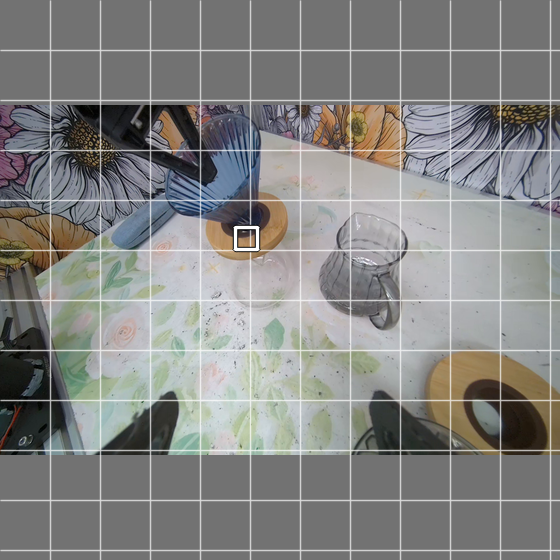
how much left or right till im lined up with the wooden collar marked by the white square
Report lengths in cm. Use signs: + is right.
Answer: -3
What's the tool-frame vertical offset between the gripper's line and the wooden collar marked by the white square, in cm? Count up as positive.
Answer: 4
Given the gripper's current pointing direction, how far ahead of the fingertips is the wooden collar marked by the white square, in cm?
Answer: 16
